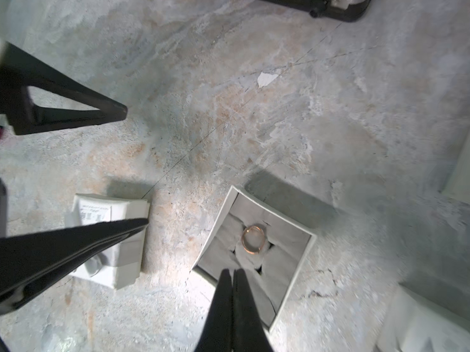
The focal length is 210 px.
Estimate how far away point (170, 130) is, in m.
0.244
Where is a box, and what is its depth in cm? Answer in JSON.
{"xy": [290, 239], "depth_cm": 17.0}
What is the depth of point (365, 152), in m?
0.179
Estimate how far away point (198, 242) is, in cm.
21.0
